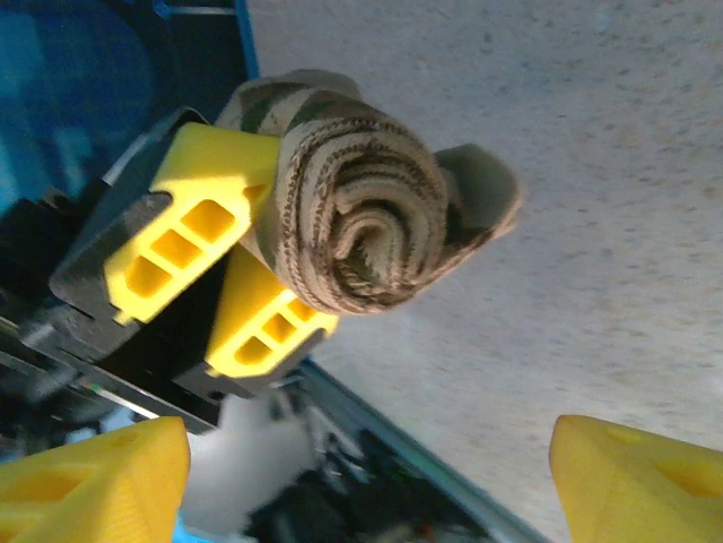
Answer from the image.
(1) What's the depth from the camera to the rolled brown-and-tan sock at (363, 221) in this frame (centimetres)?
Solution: 10 centimetres
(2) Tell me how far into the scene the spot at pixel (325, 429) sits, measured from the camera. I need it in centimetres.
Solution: 62 centimetres
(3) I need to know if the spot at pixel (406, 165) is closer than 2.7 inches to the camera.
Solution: no
